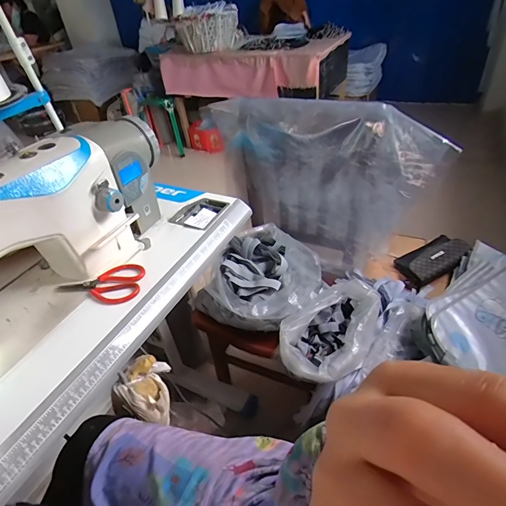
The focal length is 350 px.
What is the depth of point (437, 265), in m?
1.082
